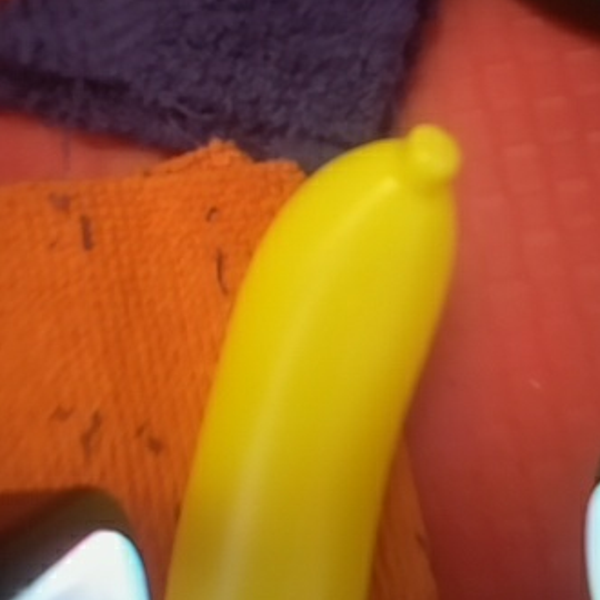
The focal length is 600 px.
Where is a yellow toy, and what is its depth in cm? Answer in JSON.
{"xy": [342, 293], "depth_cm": 7.2}
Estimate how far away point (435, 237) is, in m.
0.073
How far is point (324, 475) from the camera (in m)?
0.074
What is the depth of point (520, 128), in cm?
11.2
